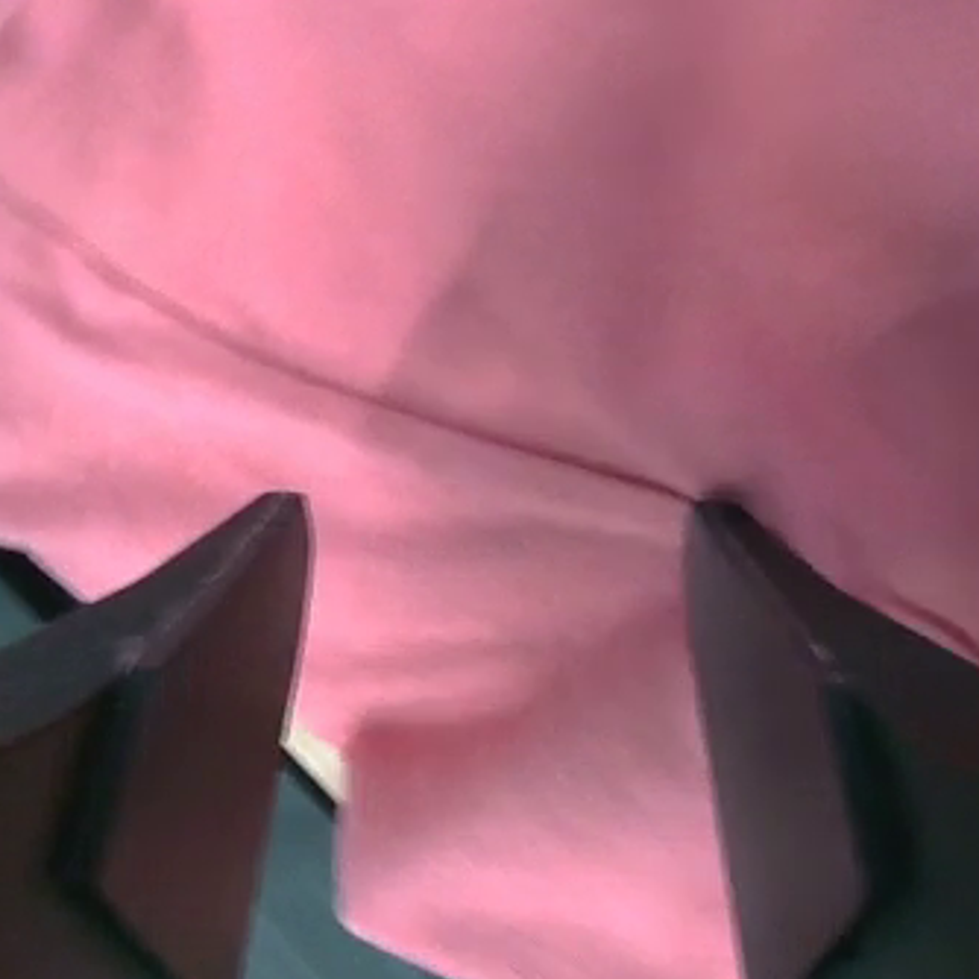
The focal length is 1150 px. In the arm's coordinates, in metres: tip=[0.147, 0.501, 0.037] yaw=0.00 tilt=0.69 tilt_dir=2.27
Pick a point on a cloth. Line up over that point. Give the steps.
Cloth: at (496, 118)
Where the gripper would land: (548, 477)
Error right in the picture ≈ -0.007 m
Error up in the picture ≈ 0.050 m
Picture right, in the arm's axes = (cos(yaw), sin(yaw)) = (cos(0.00), sin(0.00)) = (1.000, 0.000)
Picture up, in the arm's axes = (-sin(yaw), cos(yaw)) = (0.000, 1.000)
Move = error right × picture right + error up × picture up = -0.007 × (1.000, 0.000) + 0.050 × (0.000, 1.000) = (-0.007, 0.050) m
New position = tip + move = (0.147, 0.501) + (-0.007, 0.050) = (0.140, 0.551) m
Distance to move = √((-0.007)² + 0.050²) = 0.050 m
Lined up before moving (within 0.02 m)? 0.050 ≥ 0.02, so no
